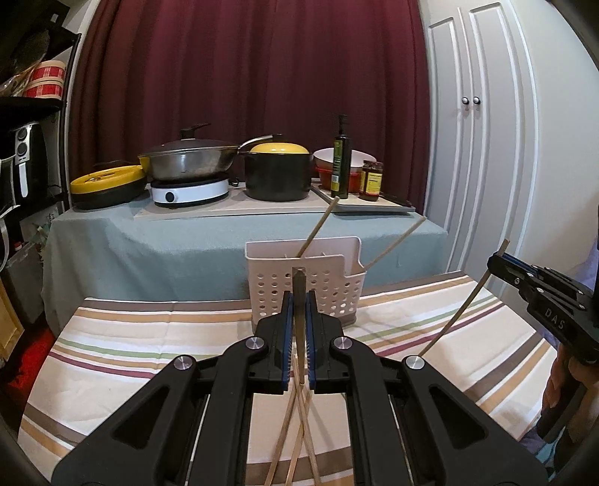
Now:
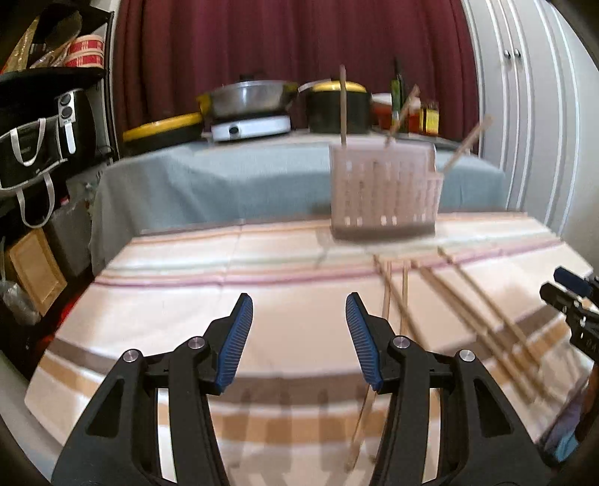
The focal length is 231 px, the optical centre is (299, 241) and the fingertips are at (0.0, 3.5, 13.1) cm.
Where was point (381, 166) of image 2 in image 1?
[295, 272]
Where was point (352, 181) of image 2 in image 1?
[266, 286]
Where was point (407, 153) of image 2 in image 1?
[324, 258]
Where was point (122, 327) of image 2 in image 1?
[81, 406]
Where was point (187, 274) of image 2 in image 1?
[126, 361]
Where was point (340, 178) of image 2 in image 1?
[254, 283]
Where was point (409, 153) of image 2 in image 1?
[326, 258]
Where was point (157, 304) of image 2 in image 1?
[105, 388]
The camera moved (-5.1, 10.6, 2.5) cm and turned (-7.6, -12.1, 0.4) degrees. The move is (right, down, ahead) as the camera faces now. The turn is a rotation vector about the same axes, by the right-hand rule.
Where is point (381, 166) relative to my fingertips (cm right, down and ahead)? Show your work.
In image 1: (295, 272)
Lens distortion: too large to triangulate
Estimated depth ≈ 29.6 cm
Right of the camera ≈ 11.4 cm
Down from the camera ≈ -10.6 cm
From the fingertips = (right, down, depth) - fingertips = (11.4, -10.6, 29.6) - (0.0, 3.5, 13.1) = (11.4, -14.1, 16.5) cm
Between the fingers? no
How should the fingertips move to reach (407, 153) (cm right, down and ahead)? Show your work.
In image 1: (324, 258)
Lens distortion: too large to triangulate
Estimated depth ≈ 28.5 cm
Right of the camera ≈ 15.3 cm
Down from the camera ≈ -12.5 cm
From the fingertips = (right, down, depth) - fingertips = (15.3, -12.5, 28.5) - (0.0, 3.5, 13.1) = (15.3, -16.0, 15.4) cm
Between the fingers? no
